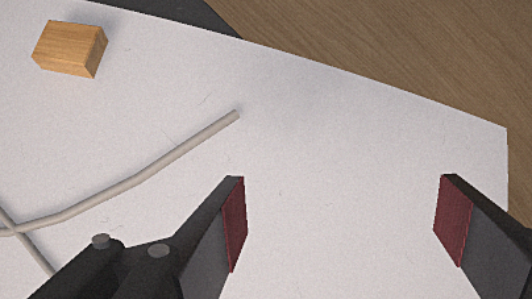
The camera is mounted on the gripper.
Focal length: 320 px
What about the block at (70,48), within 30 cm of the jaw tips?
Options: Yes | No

Yes

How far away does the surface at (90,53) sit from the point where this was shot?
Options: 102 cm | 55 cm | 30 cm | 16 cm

16 cm

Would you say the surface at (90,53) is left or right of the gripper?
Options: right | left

left

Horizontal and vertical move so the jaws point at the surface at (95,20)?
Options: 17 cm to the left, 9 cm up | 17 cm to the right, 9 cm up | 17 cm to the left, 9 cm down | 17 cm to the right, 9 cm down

17 cm to the left, 9 cm up

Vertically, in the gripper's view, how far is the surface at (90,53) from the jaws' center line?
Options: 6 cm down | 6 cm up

6 cm up

